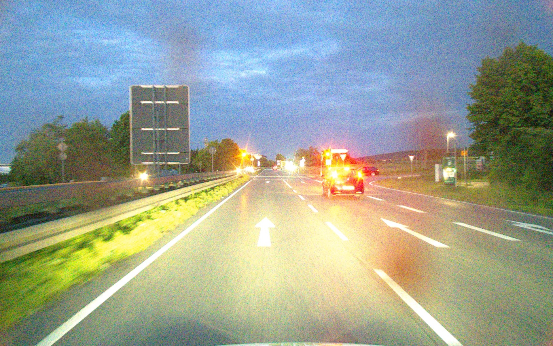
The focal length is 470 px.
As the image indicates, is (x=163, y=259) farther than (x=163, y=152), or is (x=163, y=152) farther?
(x=163, y=152)

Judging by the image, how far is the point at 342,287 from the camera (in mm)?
5952

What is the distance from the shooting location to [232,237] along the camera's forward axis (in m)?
9.87

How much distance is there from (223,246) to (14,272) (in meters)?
4.13

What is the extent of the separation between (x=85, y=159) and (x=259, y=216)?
37.8m

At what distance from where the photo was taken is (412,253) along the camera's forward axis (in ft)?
26.9

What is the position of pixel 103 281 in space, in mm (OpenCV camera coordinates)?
(-2310, 1380, 6045)

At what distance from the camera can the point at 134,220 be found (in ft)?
33.5

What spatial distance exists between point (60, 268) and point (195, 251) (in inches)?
117

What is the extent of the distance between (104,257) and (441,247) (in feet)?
19.7

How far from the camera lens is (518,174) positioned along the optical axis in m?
25.3

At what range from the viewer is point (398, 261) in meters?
7.55

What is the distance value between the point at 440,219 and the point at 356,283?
8.34m

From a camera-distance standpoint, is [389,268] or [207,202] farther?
[207,202]

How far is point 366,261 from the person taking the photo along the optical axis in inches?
292

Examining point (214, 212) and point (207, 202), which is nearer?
point (214, 212)

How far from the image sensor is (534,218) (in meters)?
14.1

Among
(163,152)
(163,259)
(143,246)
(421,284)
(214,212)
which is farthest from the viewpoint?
(163,152)

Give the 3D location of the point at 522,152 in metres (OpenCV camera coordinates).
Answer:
(12.97, -0.88, 24.96)

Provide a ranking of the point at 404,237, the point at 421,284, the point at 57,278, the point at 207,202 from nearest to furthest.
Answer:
1. the point at 57,278
2. the point at 421,284
3. the point at 404,237
4. the point at 207,202

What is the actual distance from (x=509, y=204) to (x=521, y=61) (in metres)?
33.2

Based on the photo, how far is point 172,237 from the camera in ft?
32.3

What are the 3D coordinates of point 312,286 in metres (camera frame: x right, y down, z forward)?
(0.40, 1.42, 5.97)
